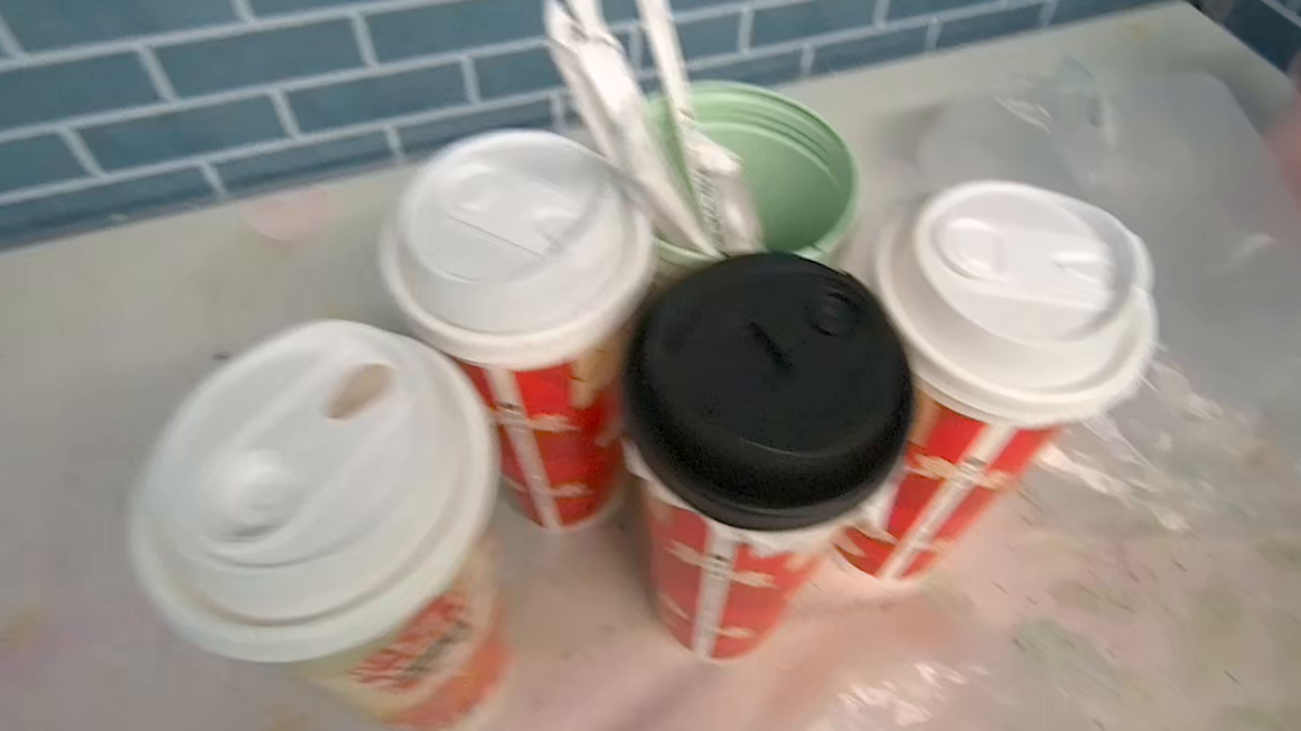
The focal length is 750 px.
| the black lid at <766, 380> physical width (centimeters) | 8 |
